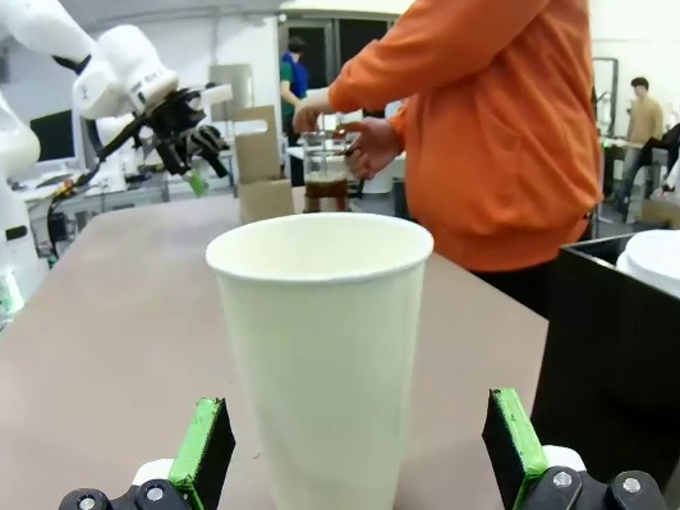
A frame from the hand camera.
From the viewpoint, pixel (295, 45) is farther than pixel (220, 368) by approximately 405.4 centimeters.
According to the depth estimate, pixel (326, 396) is 15.8 centimeters from the camera.
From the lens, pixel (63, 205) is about 215.4 centimeters away.
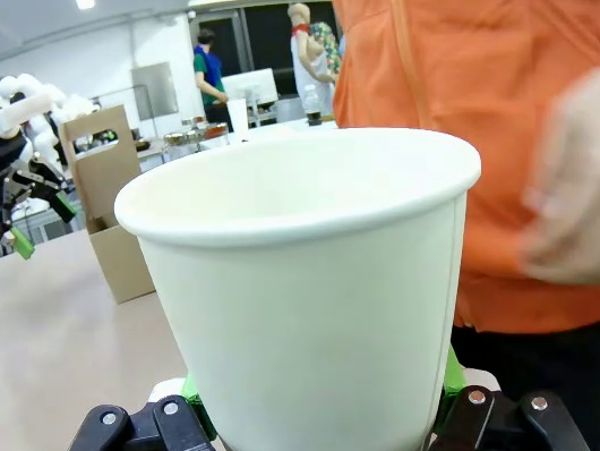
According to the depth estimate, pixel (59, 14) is 407.6 centimeters from the camera.
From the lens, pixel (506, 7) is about 20.7 centimeters away.
